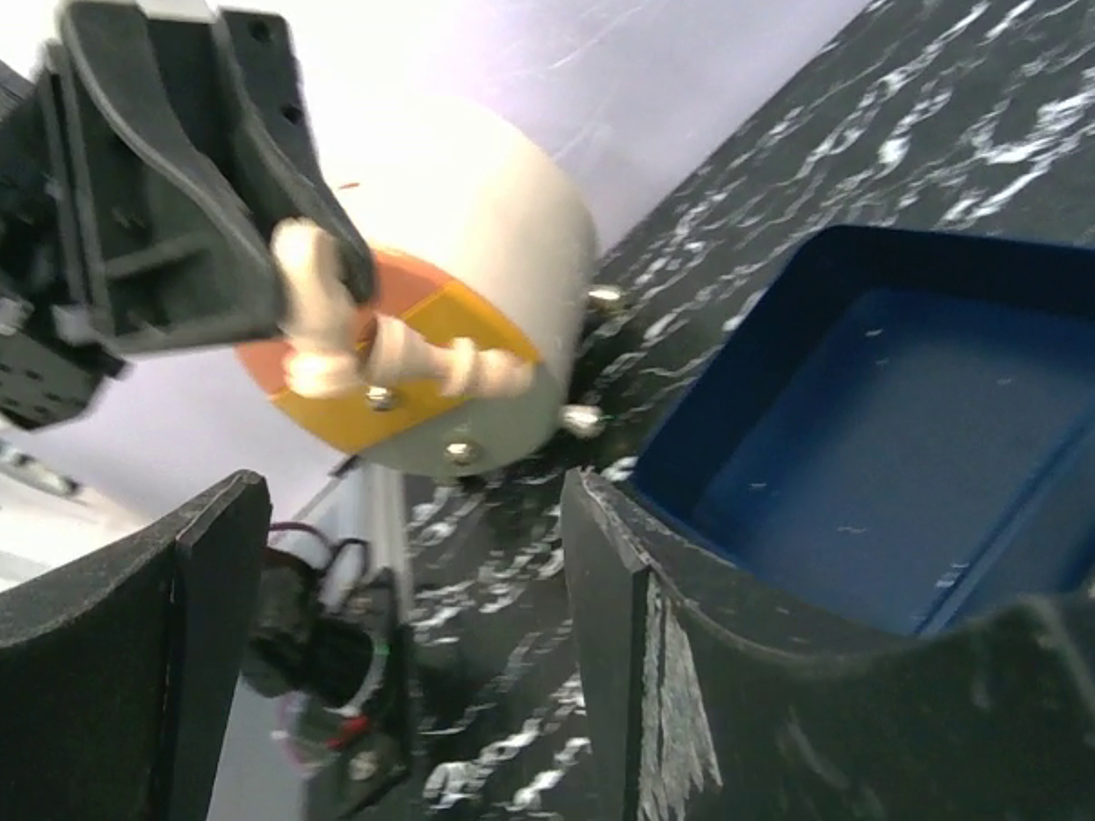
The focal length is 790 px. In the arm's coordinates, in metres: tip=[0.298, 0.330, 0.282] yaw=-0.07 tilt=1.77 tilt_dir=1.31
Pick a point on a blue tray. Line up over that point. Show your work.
Blue tray: pixel (910, 450)
Where the gripper would land: below the image
Error right in the image ≈ 0.075 m
Error up in the image ≈ 0.179 m
Image right, in the arm's axes = (cos(yaw), sin(yaw)) = (cos(-0.07), sin(-0.07)) = (0.998, -0.070)
Image up, in the arm's axes = (-sin(yaw), cos(yaw)) = (0.070, 0.998)
Move = error right × image right + error up × image up = 0.075 × (0.998, -0.070) + 0.179 × (0.070, 0.998) = (0.087, 0.173) m
Target = tip + move = (0.298, 0.330) + (0.087, 0.173) = (0.385, 0.503) m
Length of the move = √(0.087² + 0.173²) = 0.194 m
Lined up to begin with (within 0.02 m)? 0.194 ≥ 0.02, so no
